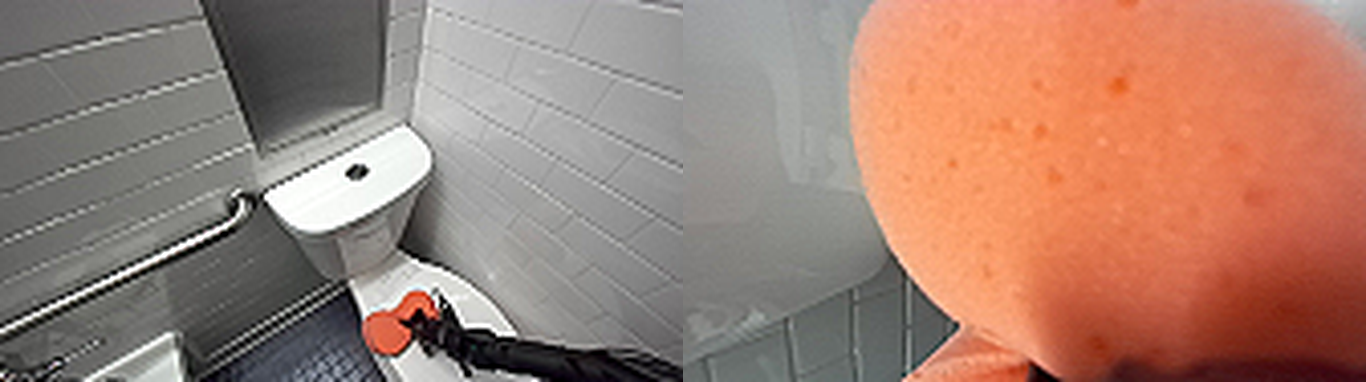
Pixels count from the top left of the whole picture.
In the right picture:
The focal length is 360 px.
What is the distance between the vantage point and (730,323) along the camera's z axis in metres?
0.264

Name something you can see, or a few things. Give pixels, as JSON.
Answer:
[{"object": "sponge", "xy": [1091, 185]}]
